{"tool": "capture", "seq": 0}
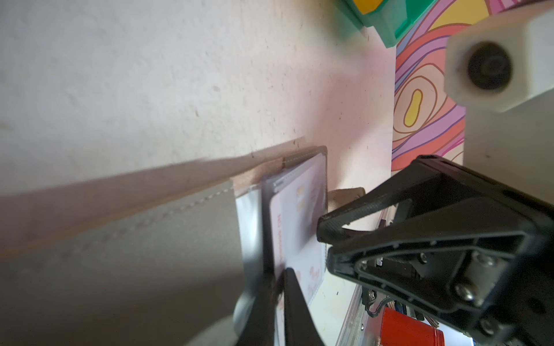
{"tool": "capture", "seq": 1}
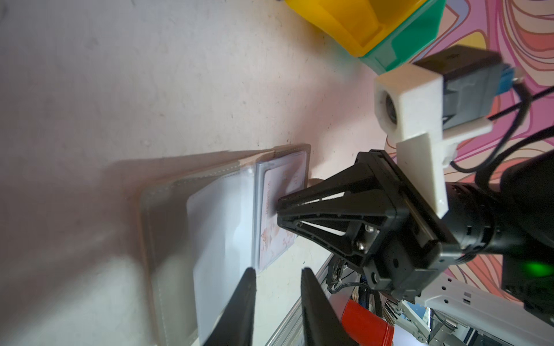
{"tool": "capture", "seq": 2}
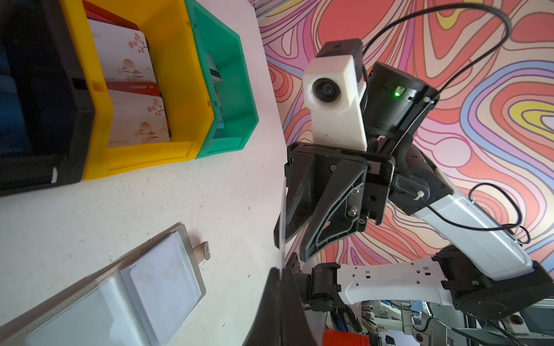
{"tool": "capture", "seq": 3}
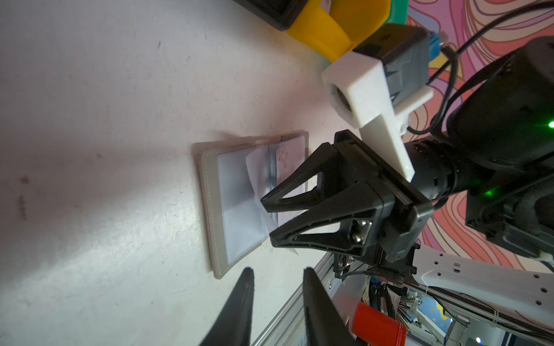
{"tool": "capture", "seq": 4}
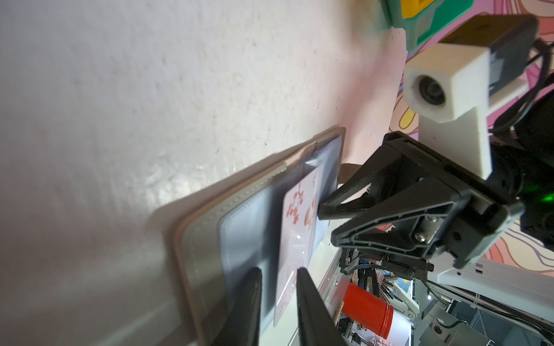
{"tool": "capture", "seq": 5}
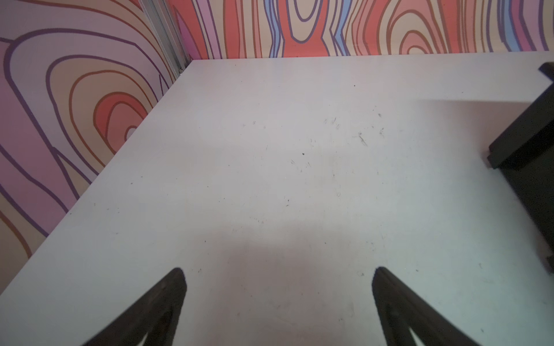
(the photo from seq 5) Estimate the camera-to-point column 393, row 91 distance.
From where the picture was taken, point column 393, row 91 is about 28.1 cm away.
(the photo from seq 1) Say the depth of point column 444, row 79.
From the lens, point column 444, row 79 is about 8.7 cm away.
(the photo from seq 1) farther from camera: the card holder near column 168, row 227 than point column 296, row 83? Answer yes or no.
no
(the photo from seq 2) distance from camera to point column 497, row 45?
From where the picture was taken, point column 497, row 45 is about 45.5 cm away.
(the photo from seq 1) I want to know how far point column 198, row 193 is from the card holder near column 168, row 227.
The estimated distance from the card holder near column 168, row 227 to point column 198, row 193 is 2.2 cm.
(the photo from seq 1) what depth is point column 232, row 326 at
The depth of point column 232, row 326 is 6.1 cm.
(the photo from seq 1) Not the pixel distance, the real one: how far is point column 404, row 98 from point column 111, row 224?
Going straight from point column 404, row 98 to point column 111, row 224 covers 14.4 cm.
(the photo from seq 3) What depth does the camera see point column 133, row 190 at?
From where the picture was taken, point column 133, row 190 is about 11.4 cm away.
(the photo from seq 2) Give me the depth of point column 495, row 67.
Point column 495, row 67 has a depth from the camera of 49.9 cm.
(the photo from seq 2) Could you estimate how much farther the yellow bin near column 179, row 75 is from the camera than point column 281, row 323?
With point column 281, row 323 set to zero depth, the yellow bin near column 179, row 75 sits at 17.4 cm.
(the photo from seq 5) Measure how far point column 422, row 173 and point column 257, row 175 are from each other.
The vector from point column 422, row 173 to point column 257, row 175 has a length of 16.7 cm.
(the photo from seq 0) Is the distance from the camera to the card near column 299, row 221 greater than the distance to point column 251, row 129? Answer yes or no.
yes
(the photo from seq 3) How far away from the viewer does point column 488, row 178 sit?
Point column 488, row 178 lies at roughly 17.3 cm from the camera.
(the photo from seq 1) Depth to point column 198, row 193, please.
The distance from the camera to point column 198, row 193 is 10.9 cm.
